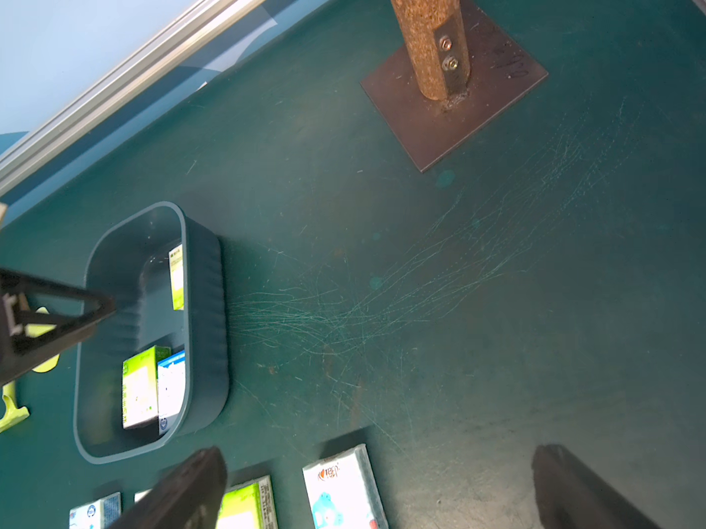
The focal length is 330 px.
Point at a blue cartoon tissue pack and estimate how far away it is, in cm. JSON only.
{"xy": [349, 520], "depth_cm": 26.7}
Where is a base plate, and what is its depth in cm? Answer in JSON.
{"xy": [432, 127], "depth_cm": 35.3}
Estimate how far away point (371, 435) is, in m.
0.30
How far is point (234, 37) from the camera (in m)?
0.48
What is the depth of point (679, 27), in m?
0.29
